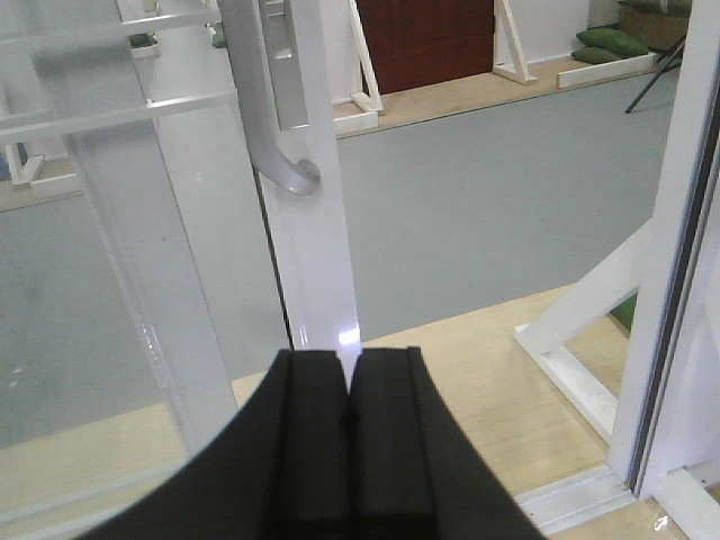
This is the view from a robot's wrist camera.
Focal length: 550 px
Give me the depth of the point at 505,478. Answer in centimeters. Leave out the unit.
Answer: 108.3
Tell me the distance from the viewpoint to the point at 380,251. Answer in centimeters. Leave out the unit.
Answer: 187.5
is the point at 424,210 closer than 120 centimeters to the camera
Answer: no
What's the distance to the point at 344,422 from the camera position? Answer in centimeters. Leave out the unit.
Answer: 9.1
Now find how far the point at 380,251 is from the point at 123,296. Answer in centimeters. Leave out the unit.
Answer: 136.2
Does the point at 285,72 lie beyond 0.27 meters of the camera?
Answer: yes
